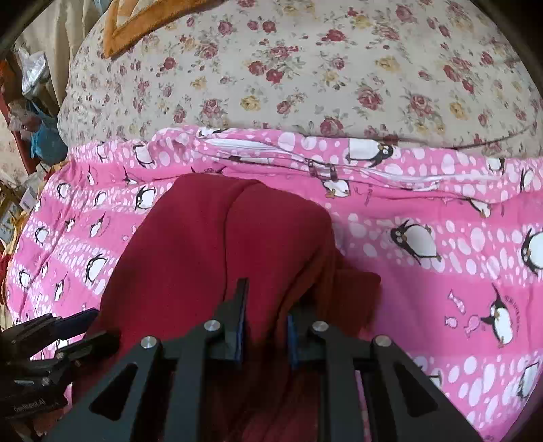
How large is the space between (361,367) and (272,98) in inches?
10.17

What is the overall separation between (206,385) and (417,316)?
0.485 ft

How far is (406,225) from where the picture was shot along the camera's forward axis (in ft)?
0.56

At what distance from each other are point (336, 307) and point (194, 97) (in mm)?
310

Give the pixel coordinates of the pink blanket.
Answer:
[441,272]

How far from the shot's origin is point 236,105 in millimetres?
225

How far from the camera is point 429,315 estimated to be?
0.11 metres

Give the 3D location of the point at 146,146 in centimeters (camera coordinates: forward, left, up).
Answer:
(25.7, 17.3, 12.8)

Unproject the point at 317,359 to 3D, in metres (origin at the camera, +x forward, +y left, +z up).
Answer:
(0.064, -0.020, -0.046)

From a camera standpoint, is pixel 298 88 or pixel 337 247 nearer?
pixel 337 247

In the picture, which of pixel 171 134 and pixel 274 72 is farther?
pixel 171 134

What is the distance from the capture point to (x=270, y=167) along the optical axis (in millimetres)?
234

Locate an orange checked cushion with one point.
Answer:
(142, 24)

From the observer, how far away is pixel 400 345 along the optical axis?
0.343 feet

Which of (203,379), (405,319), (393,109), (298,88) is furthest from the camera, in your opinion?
(298,88)

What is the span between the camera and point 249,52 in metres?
0.21

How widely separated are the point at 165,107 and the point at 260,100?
17.0 cm

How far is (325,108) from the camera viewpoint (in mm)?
191

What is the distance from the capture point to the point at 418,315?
0.372 ft

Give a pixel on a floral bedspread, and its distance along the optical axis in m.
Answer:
(305, 68), 0.187 m
